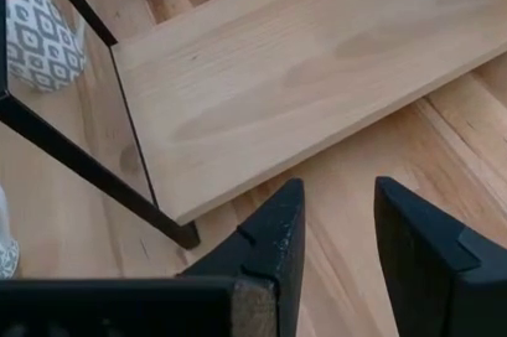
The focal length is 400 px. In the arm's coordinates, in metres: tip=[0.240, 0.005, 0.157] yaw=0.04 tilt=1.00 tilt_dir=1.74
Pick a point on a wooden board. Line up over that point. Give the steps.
Wooden board: at (272, 71)
Spot straight below the gripper: (374, 320)
Error right in the picture ≈ -0.059 m
Error up in the picture ≈ 0.173 m
Picture right, in the arm's axes = (cos(yaw), sin(yaw)) = (cos(0.04), sin(0.04)) = (0.999, 0.040)
Picture up, in the arm's axes = (-sin(yaw), cos(yaw)) = (-0.040, 0.999)
Move = error right · picture right + error up · picture up = -0.059 · (0.999, 0.040) + 0.173 · (-0.040, 0.999) = (-0.066, 0.170) m
New position = tip + move = (0.240, 0.005) + (-0.066, 0.170) = (0.174, 0.175) m
Length of the move = √((-0.066)² + 0.170²) = 0.182 m
Already lined up (within 0.02 m)? 0.182 ≥ 0.02, so no
